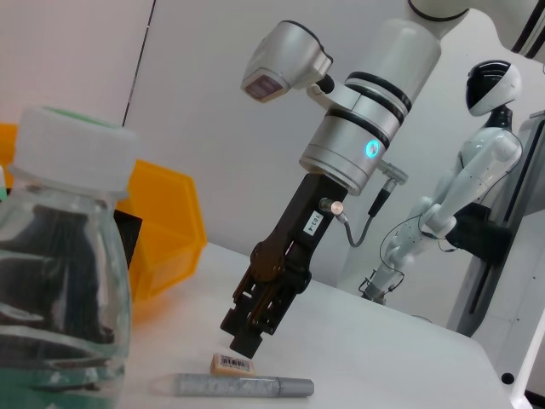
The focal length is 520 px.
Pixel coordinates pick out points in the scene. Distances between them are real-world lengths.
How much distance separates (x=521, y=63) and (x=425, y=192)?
0.697 metres

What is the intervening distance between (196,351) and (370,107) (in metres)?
0.245

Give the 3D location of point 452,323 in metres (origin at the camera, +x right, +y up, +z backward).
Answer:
(0.744, -0.468, -2.096)

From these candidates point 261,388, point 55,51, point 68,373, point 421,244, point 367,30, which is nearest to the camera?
point 68,373

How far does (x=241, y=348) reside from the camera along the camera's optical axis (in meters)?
0.406

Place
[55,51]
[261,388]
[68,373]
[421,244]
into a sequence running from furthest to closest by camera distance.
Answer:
1. [421,244]
2. [55,51]
3. [261,388]
4. [68,373]

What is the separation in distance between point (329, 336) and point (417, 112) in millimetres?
2034

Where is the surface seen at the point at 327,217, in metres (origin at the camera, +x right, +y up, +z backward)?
(0.048, -0.009, -0.414)

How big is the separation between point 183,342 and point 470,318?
1.800 m

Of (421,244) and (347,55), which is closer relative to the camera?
(347,55)

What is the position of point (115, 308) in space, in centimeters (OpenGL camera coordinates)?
(-4.4, -2.9, -15.2)

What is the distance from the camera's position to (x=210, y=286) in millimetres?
597

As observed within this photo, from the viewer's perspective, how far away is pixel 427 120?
7.860ft

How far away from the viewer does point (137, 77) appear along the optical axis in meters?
0.811

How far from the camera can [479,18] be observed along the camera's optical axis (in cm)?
234.7

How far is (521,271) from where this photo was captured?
187.3cm

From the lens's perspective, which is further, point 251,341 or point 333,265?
point 333,265

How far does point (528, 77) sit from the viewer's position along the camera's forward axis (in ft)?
7.665

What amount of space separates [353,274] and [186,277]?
2.101 meters

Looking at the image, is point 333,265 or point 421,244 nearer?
point 333,265

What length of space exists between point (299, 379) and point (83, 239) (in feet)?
1.010

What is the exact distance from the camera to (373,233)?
246.9cm

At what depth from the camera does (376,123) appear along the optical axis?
419 mm
